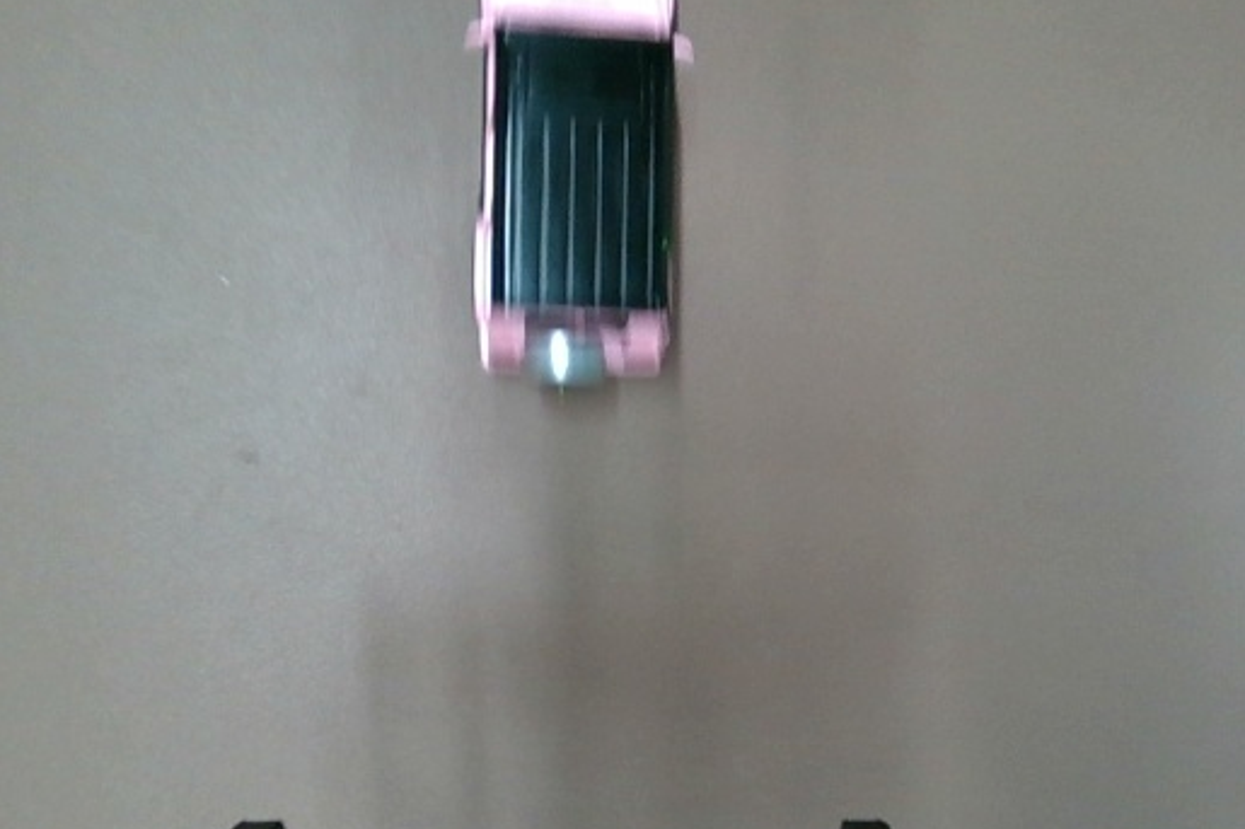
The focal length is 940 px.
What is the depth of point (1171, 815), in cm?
29.3
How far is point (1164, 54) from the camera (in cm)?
28.4
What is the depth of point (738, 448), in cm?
27.3
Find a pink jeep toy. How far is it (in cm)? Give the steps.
Location: (576, 27)
Endpoints: (484, 140), (673, 140)
Span in pixels = 673 − 484 = 189 px
Actual span ≈ 4.9 cm
Distance from the camera = focal length × actual span ÷ span in pixels = 940 × 4.9 ÷ 189 = 24.4 cm
